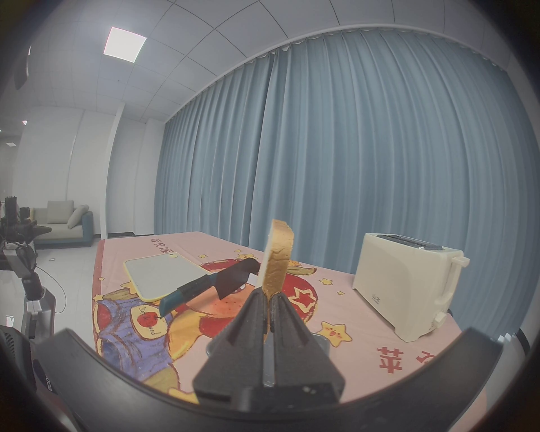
**When you look at this picture and think about how far things are from the camera, which would you say is nearer, point (207, 138) or point (355, 214)?**
Closer: point (355, 214)

**I'd like to know which is nearer the camera: point (379, 311) or point (306, 162).**
Point (379, 311) is the nearer one.

**How far does point (196, 102) lie from the point of view of this shot? Round it.**
199 centimeters or so.

**For this image, determine the depth of point (338, 227). Round it.**
About 90 centimeters.

**quick q: point (162, 236) under 30 centimeters from the cam? Write 1 for yes and 0 for no.**
0

**Judging from the image, how far is point (338, 227) from point (306, 162)? Round it.**
About 51 centimeters apart.

